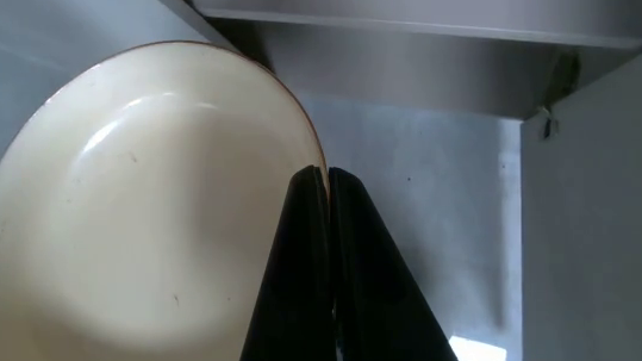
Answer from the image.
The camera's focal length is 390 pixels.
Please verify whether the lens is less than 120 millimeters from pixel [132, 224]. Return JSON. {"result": false}
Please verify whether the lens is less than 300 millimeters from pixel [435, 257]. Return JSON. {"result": false}
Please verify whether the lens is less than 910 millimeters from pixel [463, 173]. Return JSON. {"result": true}
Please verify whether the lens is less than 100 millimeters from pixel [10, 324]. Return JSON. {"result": false}
